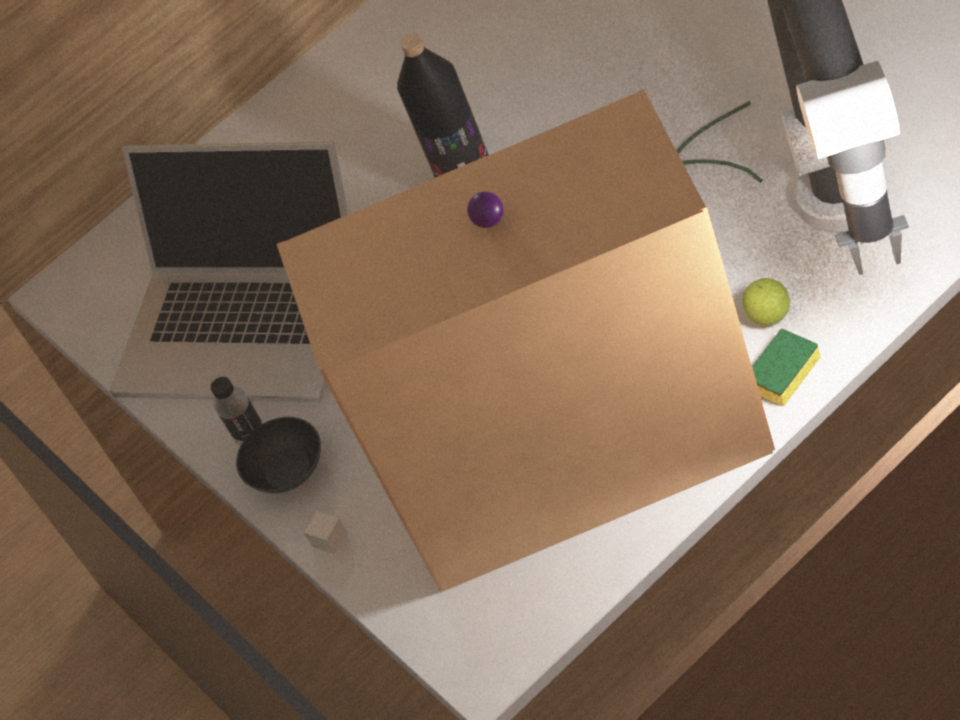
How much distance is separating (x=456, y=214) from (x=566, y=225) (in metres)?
0.141

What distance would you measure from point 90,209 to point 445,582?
961mm

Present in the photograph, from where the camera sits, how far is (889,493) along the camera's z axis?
8.405 feet

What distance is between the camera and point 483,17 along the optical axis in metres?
3.552

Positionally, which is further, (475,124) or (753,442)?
(475,124)

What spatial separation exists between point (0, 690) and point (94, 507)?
3.415 ft

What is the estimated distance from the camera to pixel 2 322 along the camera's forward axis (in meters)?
4.432

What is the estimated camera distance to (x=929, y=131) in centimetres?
316.6

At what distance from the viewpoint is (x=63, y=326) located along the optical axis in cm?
339.1

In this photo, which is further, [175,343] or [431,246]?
[175,343]

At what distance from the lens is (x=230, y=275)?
3.345 meters

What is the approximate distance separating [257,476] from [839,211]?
88.9 centimetres

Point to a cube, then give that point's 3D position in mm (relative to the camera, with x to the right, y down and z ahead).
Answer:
(325, 532), at (-207, 232, 2981)

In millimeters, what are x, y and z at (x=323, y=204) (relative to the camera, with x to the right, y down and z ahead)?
(-228, -227, 3238)

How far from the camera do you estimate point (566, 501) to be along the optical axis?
9.367 ft

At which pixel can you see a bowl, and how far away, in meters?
[279,455], 3.123 meters

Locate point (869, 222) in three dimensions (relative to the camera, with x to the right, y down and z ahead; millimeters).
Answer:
(474, -167, 2705)

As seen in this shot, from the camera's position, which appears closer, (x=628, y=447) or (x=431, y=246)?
(x=431, y=246)

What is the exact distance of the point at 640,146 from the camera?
2.615 metres
